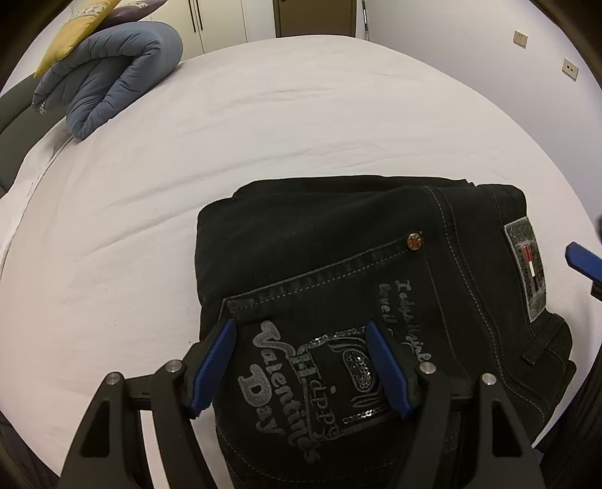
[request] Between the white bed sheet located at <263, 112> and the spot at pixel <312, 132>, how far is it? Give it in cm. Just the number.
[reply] 10.2
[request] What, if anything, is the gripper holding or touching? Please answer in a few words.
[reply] Dark folded fabric
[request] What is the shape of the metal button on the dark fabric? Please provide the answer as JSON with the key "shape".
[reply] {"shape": "round"}
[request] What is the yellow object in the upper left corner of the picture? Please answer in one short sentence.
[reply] It is a yellow pillow or cushion.
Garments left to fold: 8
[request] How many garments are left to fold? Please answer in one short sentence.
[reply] There are 8 garments left to fold.
